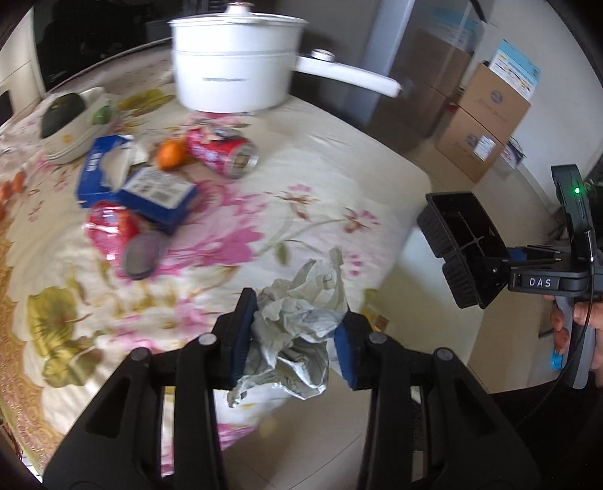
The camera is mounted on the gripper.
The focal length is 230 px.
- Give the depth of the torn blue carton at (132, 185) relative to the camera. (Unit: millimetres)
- About 209 millimetres
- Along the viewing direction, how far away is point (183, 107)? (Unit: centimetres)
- About 34.7 centimetres
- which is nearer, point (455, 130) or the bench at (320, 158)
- The bench at (320, 158)
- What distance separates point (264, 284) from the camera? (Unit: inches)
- About 7.9 inches
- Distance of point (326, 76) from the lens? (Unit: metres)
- About 0.345 metres
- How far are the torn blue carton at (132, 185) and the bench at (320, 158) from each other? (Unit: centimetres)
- About 24.6 centimetres
